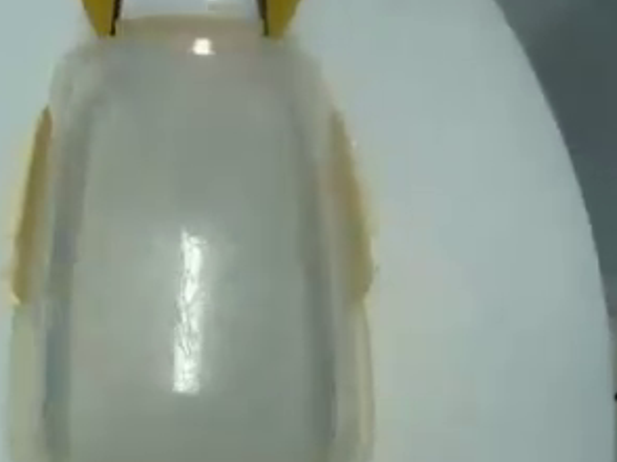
So is pixel (13, 261) further from the camera than 6.7 cm, would you say?
=> yep
What's the range from the camera to pixel (385, 61)?
=> 24.3 cm
How far away from the viewer does pixel (78, 192) sit?
=> 14.9 cm
